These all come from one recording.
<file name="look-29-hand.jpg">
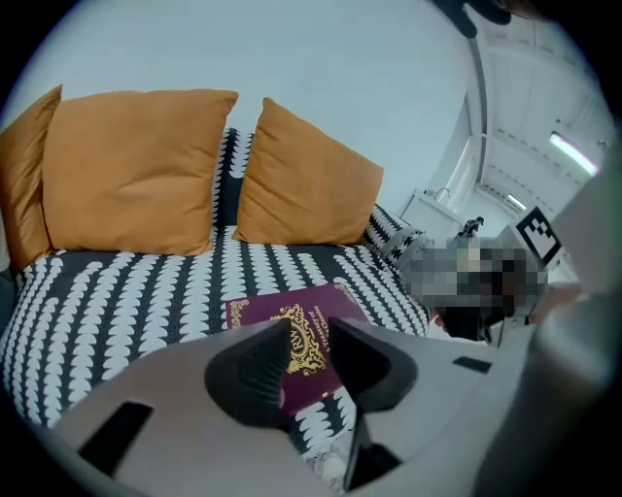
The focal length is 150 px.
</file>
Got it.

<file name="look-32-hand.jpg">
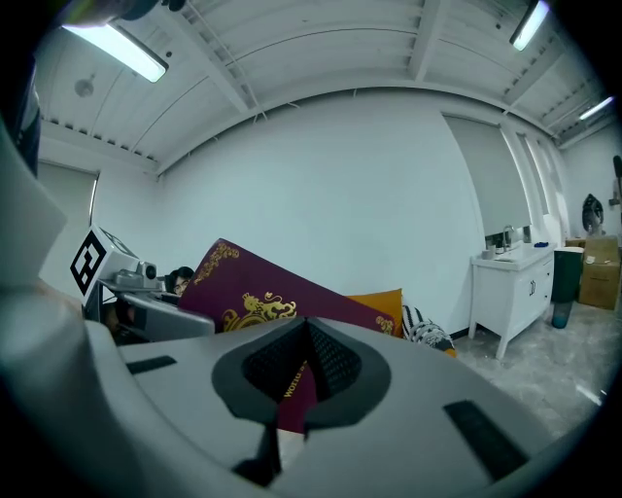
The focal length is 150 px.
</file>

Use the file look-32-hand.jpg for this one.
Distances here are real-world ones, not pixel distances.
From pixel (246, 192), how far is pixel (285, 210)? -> 18.8 in
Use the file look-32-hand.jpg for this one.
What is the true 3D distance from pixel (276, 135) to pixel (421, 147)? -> 57.2 in
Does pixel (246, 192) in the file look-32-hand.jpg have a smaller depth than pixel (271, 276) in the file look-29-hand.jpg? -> No
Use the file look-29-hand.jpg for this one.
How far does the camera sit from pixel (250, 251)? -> 13.9 in
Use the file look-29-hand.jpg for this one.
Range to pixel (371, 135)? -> 22.8 in
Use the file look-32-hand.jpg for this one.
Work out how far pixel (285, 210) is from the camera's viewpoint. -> 50.3 in
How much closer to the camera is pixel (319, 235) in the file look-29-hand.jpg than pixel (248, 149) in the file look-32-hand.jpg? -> 35.3 in
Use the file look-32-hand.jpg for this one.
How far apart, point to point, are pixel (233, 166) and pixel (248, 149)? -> 9.9 in
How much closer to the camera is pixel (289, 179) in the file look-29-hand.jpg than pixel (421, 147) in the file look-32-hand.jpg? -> 26.8 in
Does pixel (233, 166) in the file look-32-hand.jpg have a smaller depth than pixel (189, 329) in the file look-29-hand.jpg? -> No
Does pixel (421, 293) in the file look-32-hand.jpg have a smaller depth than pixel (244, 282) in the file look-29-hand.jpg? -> No
